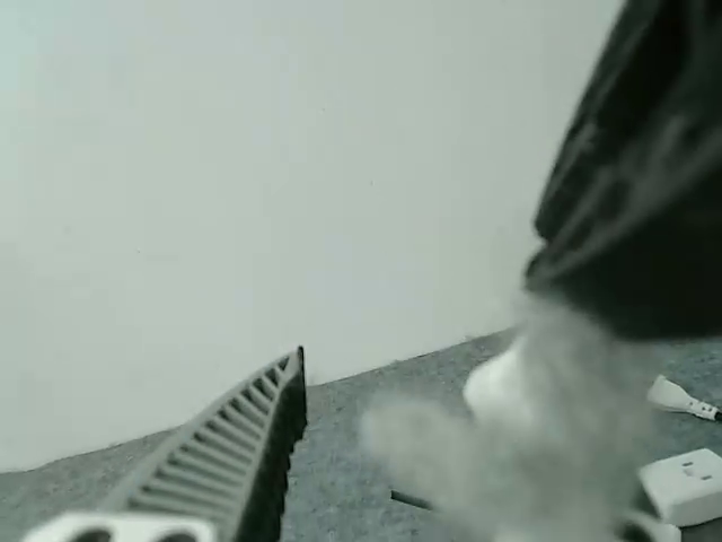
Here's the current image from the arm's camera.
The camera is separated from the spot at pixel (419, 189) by 44.4 centimetres.
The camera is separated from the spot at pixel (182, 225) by 45.0 centimetres.
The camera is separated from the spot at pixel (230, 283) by 46.7 centimetres.
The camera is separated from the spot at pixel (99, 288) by 46.7 centimetres.
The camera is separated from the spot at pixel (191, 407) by 50.5 centimetres.
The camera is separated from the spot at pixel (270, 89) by 42.2 centimetres.
